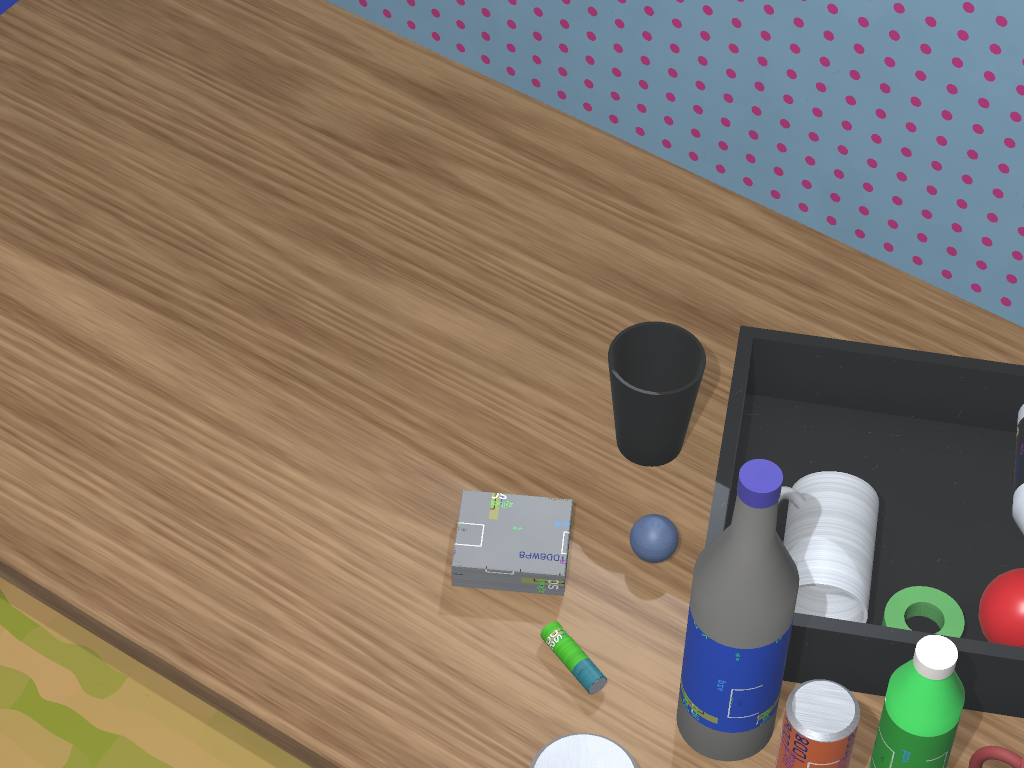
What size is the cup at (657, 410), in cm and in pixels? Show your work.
Actual span ≈ 12.3 cm
Opposite edges: (657, 321), (657, 465)
Span in pixels = 465 − 321 = 144 px
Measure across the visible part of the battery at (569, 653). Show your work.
Actual span ≈ 6.8 cm
Opposite edges: (546, 625), (600, 689)
Span in pixels = √((600 − 546)² + (689 − 625)²) = 84 px
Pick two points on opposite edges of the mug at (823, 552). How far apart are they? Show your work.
Actual span ≈ 11.5 cm
Opposite edges: (817, 615), (832, 471)
Span in pixels = √((832 − 817)² + (615 − 471)²) = 145 px
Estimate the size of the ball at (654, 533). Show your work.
Actual span ≈ 3.9 cm
Opposite edges: (654, 514), (654, 562)
Span in pixels = 562 − 514 = 48 px
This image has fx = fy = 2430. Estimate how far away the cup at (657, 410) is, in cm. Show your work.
Distance = focal length × actual span ÷ span in pixels = 2430 × 12.3 ÷ 144 = 207.6 cm
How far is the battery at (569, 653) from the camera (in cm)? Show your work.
Distance = focal length × actual span ÷ span in pixels = 2430 × 6.8 ÷ 84 = 196.7 cm
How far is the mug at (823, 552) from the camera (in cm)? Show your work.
Distance = focal length × actual span ÷ span in pixels = 2430 × 11.5 ÷ 145 = 192.7 cm
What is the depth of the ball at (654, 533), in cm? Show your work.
Distance = focal length × actual span ÷ span in pixels = 2430 × 3.9 ÷ 48 = 197.4 cm
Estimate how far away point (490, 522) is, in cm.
197.1
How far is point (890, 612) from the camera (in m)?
1.926
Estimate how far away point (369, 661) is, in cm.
191.5
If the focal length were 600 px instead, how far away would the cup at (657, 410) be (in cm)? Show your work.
Distance = focal length × actual span ÷ span in pixels = 600 × 12.3 ÷ 144 = 51.2 cm
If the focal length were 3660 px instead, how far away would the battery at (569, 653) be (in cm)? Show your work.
Distance = focal length × actual span ÷ span in pixels = 3660 × 6.8 ÷ 84 = 296.3 cm
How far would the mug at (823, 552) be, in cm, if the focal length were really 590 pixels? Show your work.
Distance = focal length × actual span ÷ span in pixels = 590 × 11.5 ÷ 145 = 46.8 cm
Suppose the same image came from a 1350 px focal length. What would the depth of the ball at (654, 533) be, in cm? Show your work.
Distance = focal length × actual span ÷ span in pixels = 1350 × 3.9 ÷ 48 = 109.7 cm
